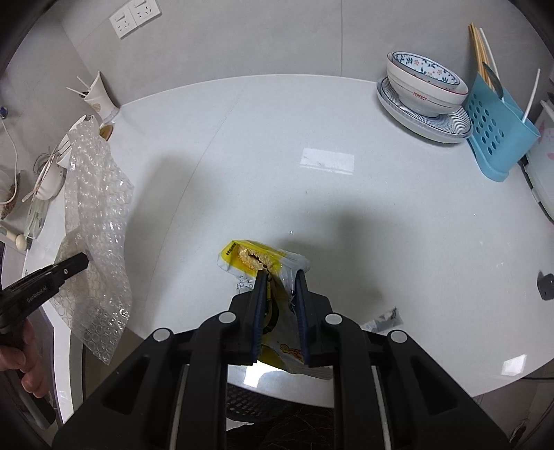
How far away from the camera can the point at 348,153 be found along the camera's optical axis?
0.276 m

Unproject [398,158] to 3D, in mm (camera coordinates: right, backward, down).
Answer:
(166, -263, -97)

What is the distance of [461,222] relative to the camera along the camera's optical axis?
8.34 inches

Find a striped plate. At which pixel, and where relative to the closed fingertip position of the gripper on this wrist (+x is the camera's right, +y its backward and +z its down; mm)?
[452,124], offset (305, -132, -219)

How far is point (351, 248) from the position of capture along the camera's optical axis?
222 millimetres

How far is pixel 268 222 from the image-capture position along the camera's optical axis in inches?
9.79

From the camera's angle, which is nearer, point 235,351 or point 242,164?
point 235,351

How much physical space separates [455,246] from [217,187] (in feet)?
1.064

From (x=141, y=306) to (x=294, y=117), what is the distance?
0.367m

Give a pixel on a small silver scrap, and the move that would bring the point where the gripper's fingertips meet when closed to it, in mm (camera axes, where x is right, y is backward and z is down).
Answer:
(382, 320), offset (102, -57, 60)

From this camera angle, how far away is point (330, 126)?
0.302 metres

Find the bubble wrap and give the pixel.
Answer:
(98,221)

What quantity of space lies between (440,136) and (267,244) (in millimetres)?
298

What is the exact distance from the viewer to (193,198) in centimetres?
27.8

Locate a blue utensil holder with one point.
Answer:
[498, 131]

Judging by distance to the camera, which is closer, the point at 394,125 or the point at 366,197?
the point at 366,197

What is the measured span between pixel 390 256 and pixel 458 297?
0.109m

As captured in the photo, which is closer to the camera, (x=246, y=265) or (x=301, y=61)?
(x=246, y=265)

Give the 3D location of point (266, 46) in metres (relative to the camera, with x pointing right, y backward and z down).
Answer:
(-0.034, -0.327, -0.374)

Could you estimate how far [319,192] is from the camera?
255 mm

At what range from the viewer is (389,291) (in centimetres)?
19.7
